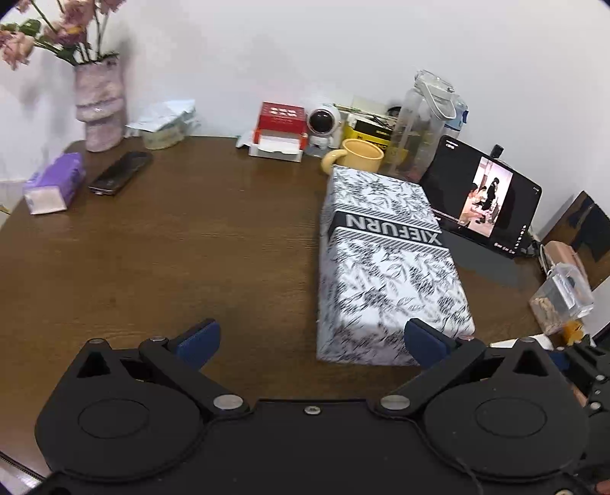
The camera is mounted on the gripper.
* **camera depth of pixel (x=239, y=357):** 29.8 centimeters
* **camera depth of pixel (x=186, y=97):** 57.0 centimeters
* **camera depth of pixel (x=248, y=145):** 59.3 centimeters
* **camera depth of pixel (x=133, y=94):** 52.5 centimeters
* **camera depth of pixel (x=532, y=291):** 49.1 centimeters
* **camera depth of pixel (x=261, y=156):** 60.1 centimeters
